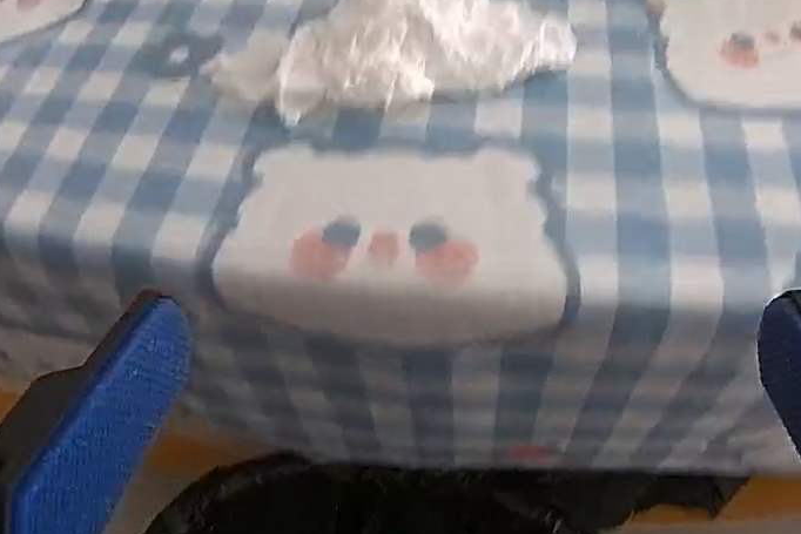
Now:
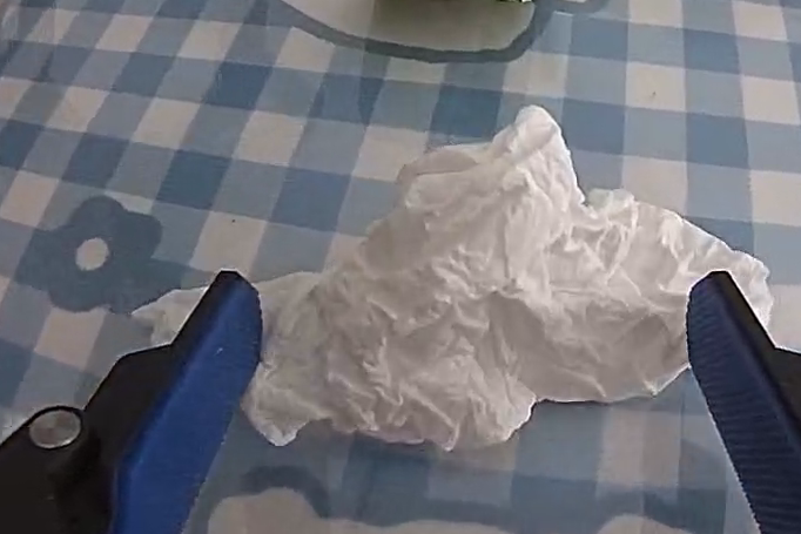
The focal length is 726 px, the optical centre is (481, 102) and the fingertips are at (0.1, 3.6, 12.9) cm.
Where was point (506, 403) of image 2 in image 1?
[418, 78]
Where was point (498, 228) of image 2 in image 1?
out of view
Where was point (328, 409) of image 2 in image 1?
[323, 81]
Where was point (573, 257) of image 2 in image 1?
[452, 2]
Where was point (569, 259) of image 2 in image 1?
[449, 2]
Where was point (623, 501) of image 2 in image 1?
[489, 138]
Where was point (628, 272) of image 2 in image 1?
[487, 21]
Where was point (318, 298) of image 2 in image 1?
[315, 31]
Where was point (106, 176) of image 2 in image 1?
[185, 20]
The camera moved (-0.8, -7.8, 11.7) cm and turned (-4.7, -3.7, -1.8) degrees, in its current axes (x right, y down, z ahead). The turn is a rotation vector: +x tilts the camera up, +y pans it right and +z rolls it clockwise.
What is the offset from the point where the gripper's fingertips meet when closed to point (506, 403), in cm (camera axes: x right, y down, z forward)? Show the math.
Same point in image 1: (418, 78)
Lens distortion: significant, but it mostly cancels in the depth
With the camera's turn undone = (418, 78) rotated by (4.7, 3.7, 1.8) degrees = (467, 17)
Parallax in y = 17 − 403 = -386 px
Pixels from centre = 17 − 102 = -85 px
Depth = (focal length × move down − pixels from centre × move ahead) ÷ parallax = (726 × (-7.8) − (-85) × 11.7) ÷ (-386) = (-5662.8 − (-994.5)) ÷ (-386) = -4668.3 ÷ (-386) = 12.1 cm
Right of the camera ≈ 0.5 cm
Down from the camera ≈ 5.3 cm
From the fingertips = (right, down, depth) − fingertips = (0.5, 5.3, 12.1) − (0.1, 3.6, 12.9) = (0.4, 1.7, -0.8) cm
Is that point where the fingertips would close? maybe
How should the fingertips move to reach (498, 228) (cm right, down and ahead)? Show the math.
Same point in image 1: out of view, so can't triangulate
Estimated depth ≈ 10.4 cm
Right of the camera = (x − centre x) × depth ÷ focal length = (498 − 481) × 10.4 ÷ 726 = 0.2 cm
Down from the camera = (y − centre y) × depth ÷ focal length = (228 − 102) × 10.4 ÷ 726 = 1.8 cm
From the fingertips = (right, down, depth) − fingertips = (0.2, 1.8, 10.4) − (0.1, 3.6, 12.9) = (0.1, -1.8, -2.5) cm
Is that point where the fingertips would close? no
